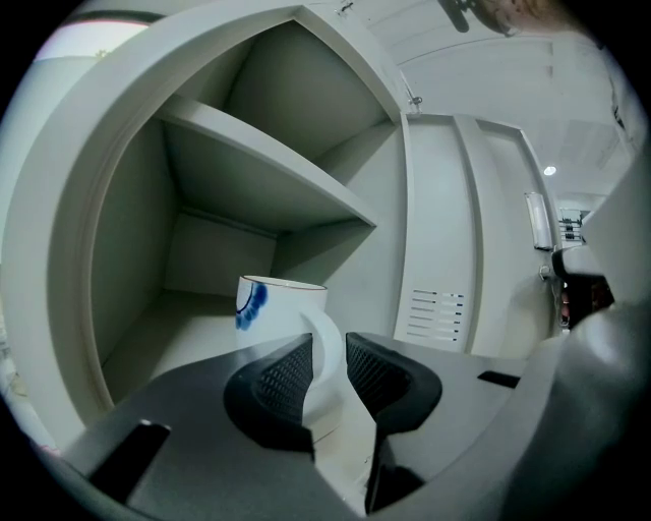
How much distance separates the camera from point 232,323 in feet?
0.77

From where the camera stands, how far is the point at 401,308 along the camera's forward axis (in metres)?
0.17

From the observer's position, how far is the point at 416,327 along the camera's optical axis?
16.7 cm

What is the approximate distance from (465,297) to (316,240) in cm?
27.7

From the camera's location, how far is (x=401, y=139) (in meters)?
0.22

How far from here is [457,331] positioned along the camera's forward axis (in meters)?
0.14

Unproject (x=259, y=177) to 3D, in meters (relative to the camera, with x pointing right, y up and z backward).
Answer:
(-0.072, 0.089, -0.146)

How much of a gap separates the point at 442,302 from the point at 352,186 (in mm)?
250

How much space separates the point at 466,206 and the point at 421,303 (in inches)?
5.74

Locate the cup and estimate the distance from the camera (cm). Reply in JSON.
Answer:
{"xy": [278, 304], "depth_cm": 9.7}

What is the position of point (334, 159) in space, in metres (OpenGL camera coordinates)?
(0.018, 0.249, -0.340)

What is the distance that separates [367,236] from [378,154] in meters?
0.17

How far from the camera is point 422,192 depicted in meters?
0.19

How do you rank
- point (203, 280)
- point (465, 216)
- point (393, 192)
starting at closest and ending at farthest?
1. point (465, 216)
2. point (393, 192)
3. point (203, 280)

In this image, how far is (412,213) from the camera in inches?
7.05

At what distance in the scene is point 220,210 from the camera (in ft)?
0.95

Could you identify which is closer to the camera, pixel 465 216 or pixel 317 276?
pixel 465 216

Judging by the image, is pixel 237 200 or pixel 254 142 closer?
pixel 254 142
